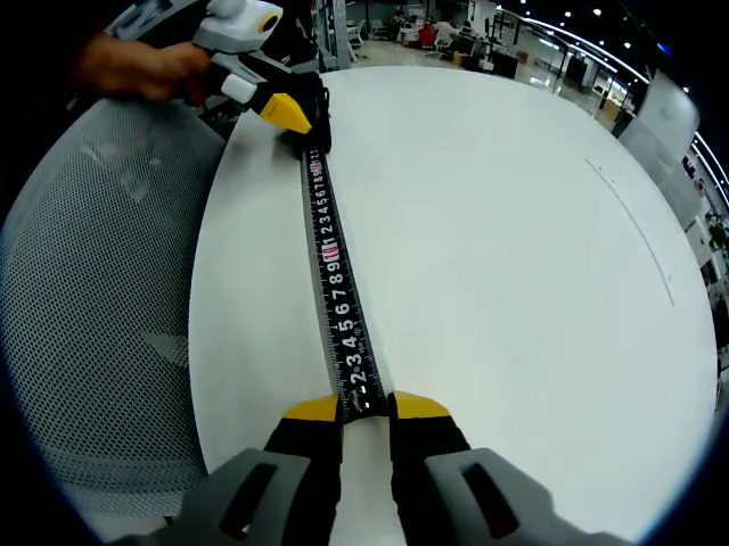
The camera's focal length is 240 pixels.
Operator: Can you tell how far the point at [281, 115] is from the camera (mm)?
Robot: Looks like 167 mm.
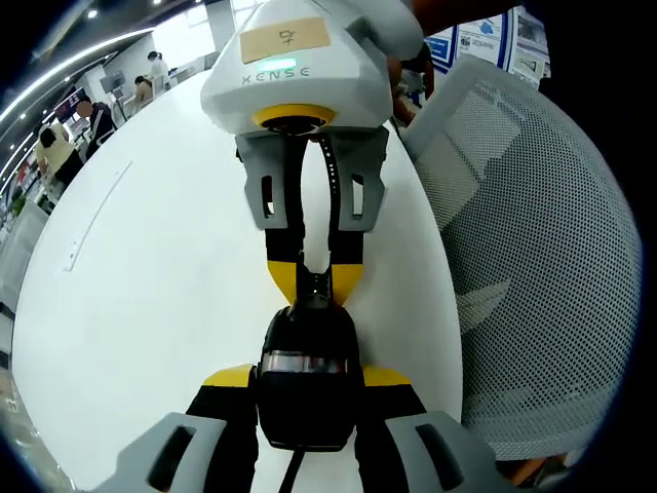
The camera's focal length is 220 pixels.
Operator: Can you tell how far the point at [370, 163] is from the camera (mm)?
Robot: Looks like 108 mm.
